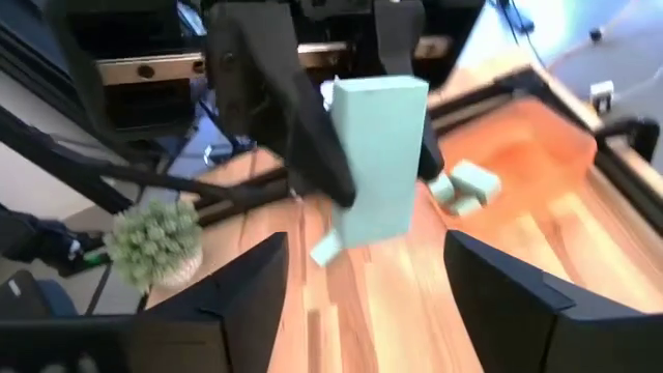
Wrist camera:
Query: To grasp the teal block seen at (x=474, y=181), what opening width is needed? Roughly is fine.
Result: 39 millimetres
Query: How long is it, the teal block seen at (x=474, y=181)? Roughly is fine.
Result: I make the teal block seen at (x=474, y=181) about 65 millimetres.
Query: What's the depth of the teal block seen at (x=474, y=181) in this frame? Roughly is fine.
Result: 440 millimetres.
